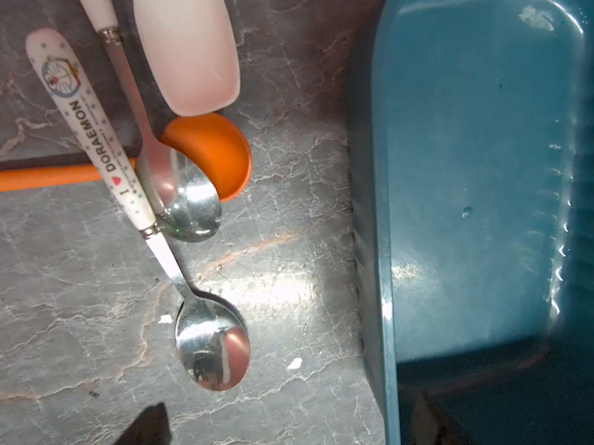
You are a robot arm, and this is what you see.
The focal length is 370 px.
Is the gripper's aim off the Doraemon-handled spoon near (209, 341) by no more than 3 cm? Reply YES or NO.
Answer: NO.
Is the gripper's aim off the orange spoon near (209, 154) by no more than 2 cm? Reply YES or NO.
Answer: NO.
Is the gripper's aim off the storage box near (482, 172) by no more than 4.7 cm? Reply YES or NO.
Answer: NO.
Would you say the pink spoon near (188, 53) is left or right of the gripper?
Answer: Left.
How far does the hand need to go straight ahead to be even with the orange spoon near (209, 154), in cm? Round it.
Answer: Approx. 10 cm.
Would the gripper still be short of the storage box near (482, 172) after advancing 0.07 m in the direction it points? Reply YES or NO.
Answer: YES.
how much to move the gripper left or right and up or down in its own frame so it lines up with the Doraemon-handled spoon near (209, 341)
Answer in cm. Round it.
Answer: Left: 4 cm, down: 5 cm.
